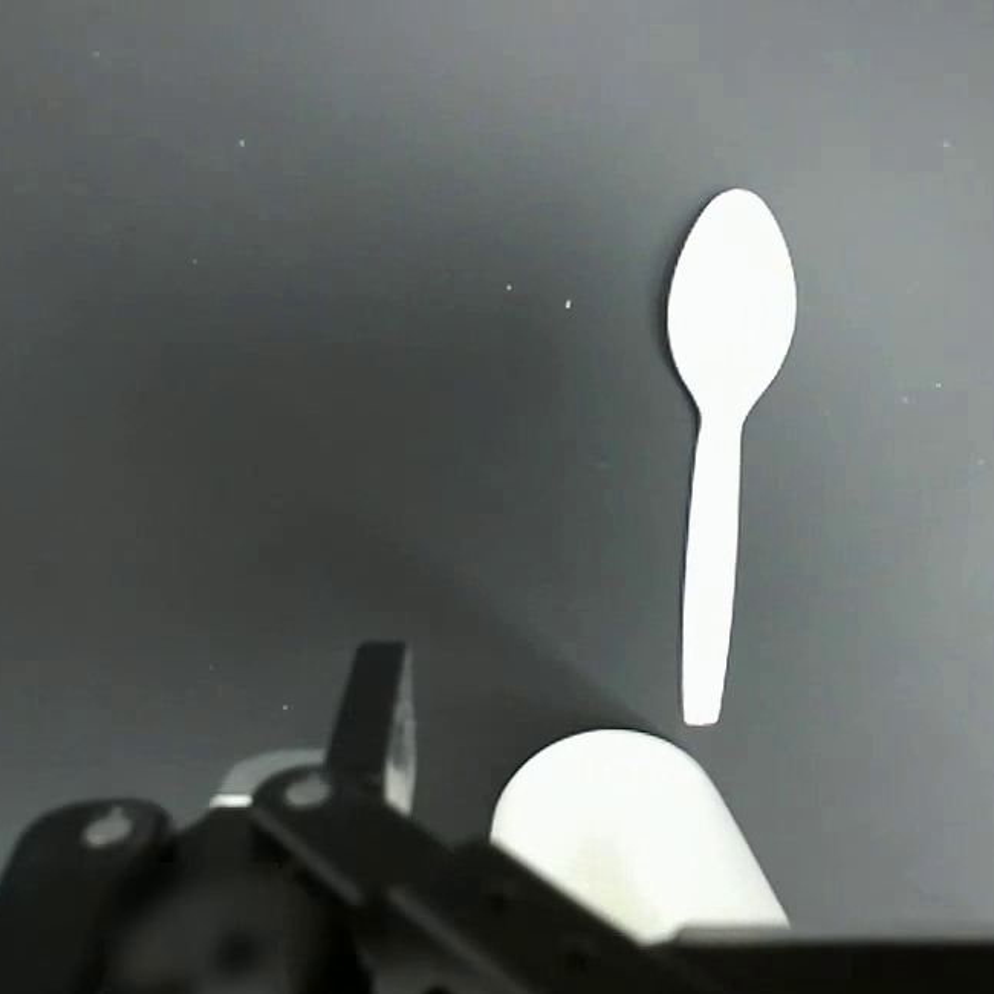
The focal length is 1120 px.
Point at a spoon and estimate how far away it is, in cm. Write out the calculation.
Location: (728, 328)
Edge pixels: (730, 190), (730, 647)
Size in pixels = 647 - 190 = 457 px
Real size ≈ 12.2 cm
Depth = focal length * real size / size in pixels = 1120 * 12.2 / 457 = 29.9 cm
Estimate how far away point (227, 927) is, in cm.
11.2
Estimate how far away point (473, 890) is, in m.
0.09
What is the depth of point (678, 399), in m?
0.29
